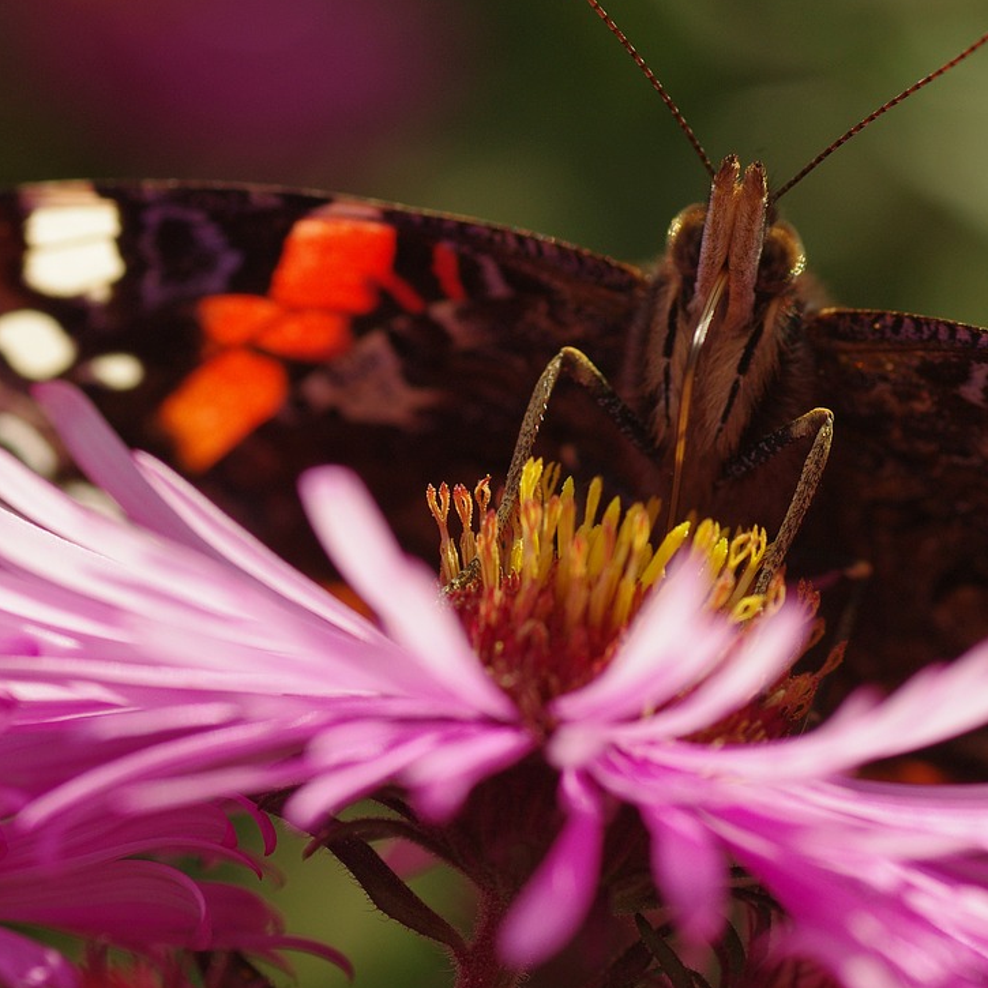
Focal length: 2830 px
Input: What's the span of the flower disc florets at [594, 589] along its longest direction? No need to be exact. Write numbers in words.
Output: Thirteen millimetres
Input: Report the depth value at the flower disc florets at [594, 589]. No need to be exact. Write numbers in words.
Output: Ninety-one millimetres
